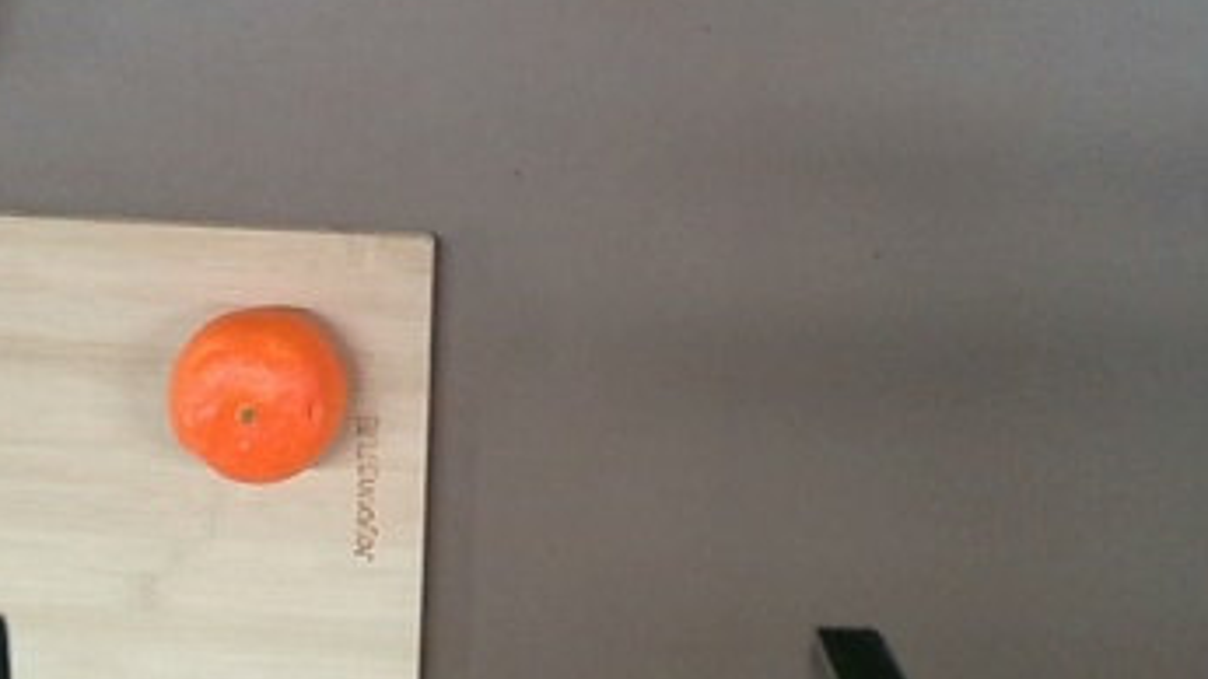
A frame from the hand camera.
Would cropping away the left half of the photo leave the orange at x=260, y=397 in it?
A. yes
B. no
B
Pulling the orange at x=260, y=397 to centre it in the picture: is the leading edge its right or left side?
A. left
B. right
B
